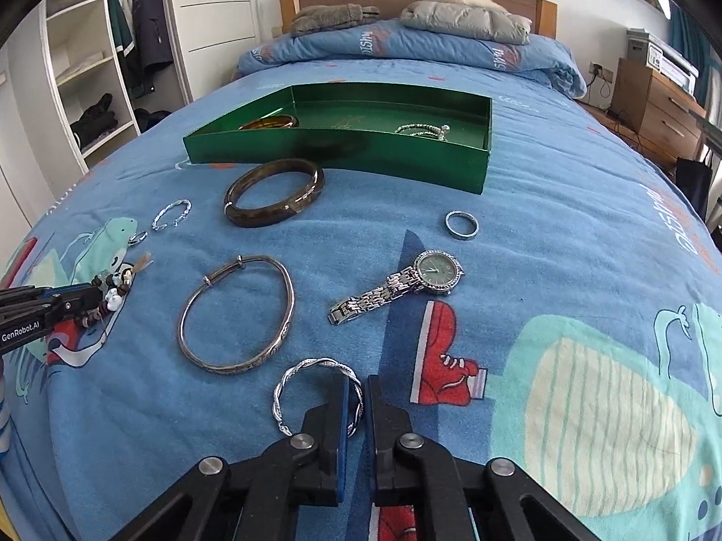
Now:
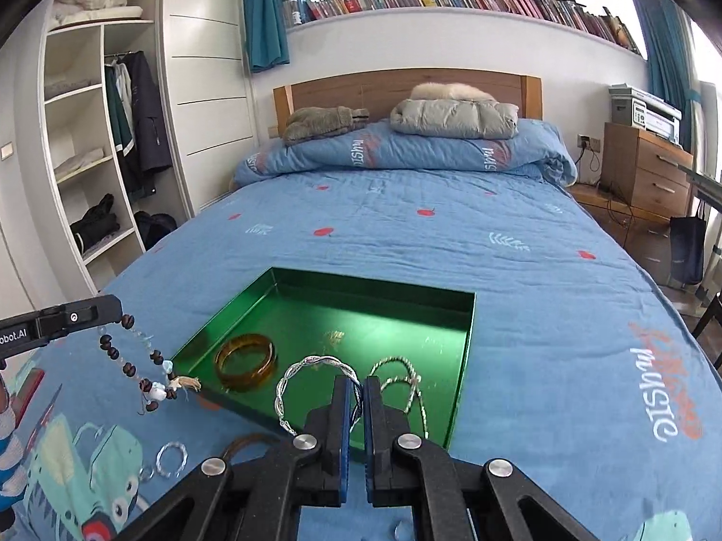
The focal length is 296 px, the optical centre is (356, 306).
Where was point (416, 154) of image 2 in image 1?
[425, 46]
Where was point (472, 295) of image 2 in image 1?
[488, 104]
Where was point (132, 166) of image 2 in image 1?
[132, 65]
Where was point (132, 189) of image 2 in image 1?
[132, 86]
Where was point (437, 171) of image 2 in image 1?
[446, 63]
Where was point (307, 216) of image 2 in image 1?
[318, 77]
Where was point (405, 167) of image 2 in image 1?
[414, 57]
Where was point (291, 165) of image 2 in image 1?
[298, 53]
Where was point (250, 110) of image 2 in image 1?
[254, 12]
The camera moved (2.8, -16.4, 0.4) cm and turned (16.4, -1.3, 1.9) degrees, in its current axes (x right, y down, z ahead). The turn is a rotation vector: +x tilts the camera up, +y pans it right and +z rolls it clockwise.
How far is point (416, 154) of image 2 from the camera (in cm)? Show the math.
Same point in image 1: (425, 46)
Lens distortion: too large to triangulate
Depth ~ 106.1 cm
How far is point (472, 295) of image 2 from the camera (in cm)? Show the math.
Same point in image 1: (488, 104)
Lens distortion: too large to triangulate
Depth ~ 33.2 cm
